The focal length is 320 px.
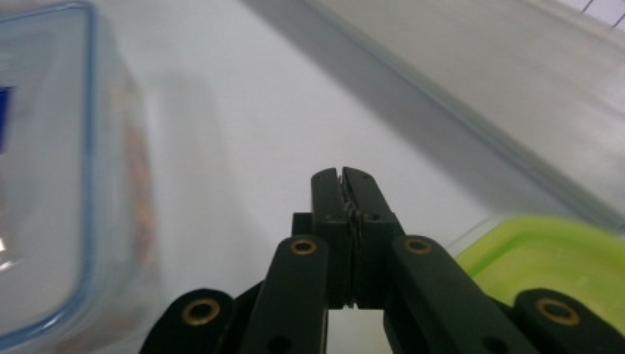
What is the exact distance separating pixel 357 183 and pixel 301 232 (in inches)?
0.90

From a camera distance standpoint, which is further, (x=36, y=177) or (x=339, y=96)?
(x=339, y=96)

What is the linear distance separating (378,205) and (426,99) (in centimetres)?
17.4

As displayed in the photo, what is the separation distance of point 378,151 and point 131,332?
0.17 m

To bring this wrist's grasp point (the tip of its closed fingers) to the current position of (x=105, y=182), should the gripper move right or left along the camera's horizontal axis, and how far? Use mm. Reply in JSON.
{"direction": "left", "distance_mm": 93}

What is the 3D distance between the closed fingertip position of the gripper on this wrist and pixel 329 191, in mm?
19

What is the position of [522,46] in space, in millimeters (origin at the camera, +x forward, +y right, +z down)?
(237, 157, -97)

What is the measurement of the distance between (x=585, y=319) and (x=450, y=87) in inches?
7.56

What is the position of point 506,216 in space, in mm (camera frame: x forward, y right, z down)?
(185, 113, 23)

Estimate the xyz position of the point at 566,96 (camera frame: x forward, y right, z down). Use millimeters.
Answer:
(212, 170, -53)

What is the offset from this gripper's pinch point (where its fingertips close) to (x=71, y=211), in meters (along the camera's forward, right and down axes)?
(0.008, -0.100, 0.007)

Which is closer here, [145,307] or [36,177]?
[36,177]

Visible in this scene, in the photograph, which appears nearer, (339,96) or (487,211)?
(487,211)

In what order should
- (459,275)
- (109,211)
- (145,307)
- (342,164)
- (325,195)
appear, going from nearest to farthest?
(459,275), (325,195), (109,211), (145,307), (342,164)

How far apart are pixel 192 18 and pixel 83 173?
21.4 cm

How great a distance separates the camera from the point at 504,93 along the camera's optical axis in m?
0.21

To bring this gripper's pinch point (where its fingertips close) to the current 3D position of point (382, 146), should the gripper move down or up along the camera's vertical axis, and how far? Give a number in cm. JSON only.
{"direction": "up", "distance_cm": 2.6}

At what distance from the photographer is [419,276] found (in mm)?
60

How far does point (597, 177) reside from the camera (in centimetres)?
18.1

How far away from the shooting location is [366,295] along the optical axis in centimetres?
7.7

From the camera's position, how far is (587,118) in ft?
0.67

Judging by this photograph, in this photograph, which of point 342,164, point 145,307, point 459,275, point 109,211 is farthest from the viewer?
point 342,164

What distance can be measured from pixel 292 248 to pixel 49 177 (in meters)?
0.12

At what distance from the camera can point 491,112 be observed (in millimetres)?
206

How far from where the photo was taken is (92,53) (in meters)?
0.17

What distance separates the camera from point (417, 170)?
20.3 cm

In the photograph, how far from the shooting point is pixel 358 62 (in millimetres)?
253
